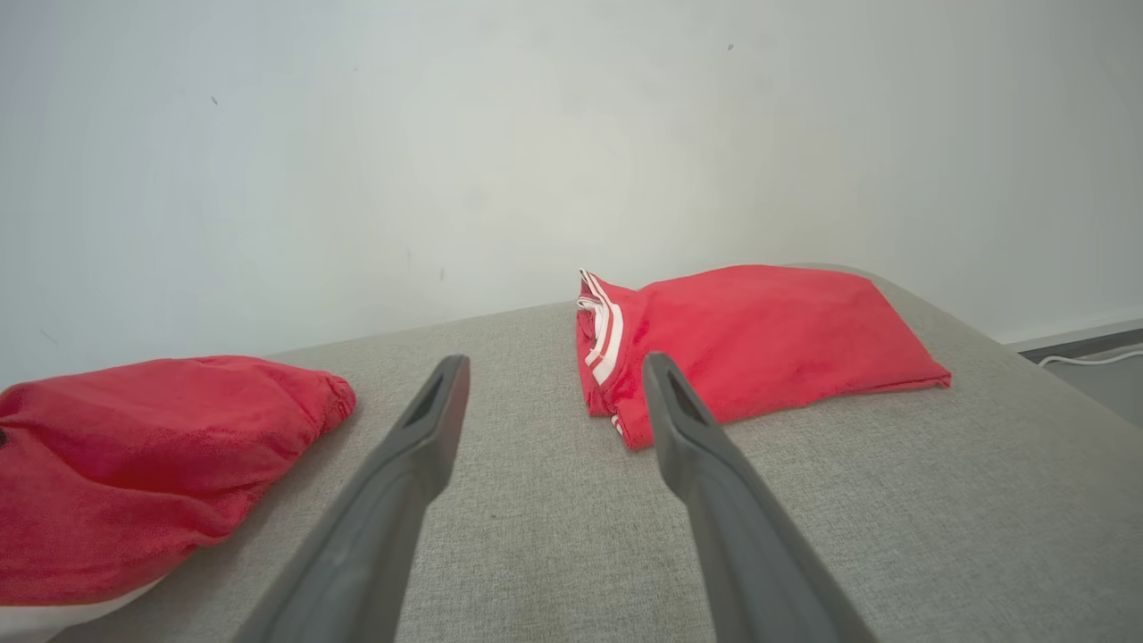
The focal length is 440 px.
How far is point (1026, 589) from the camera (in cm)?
14.5
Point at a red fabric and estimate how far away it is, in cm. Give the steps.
Pixel: (783, 338)
Edge pixels: (579, 362), (924, 347)
Span in pixels = √((924 − 579)² + (362 − 347)²) = 345 px
Physical span ≈ 20.4 cm
Distance = focal length × physical span ÷ span in pixels = 440 × 20.4 ÷ 345 = 26.0 cm
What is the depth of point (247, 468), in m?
0.210
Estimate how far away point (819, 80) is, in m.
0.472
